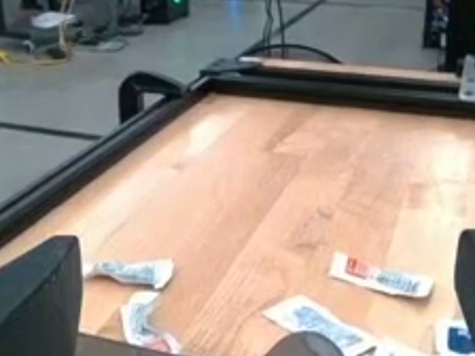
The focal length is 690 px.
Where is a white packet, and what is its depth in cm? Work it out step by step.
Location: (302, 316)
Endpoints: (281, 305), (368, 349)
Span in the image = √((368 − 281)² + (349 − 305)²) = 97 px
Real span ≈ 5.7 cm
Depth = focal length × real span ÷ span in the image = 690 × 5.7 ÷ 97 = 40.5 cm
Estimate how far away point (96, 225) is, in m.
0.51
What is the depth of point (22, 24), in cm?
460.5
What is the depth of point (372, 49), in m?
3.39
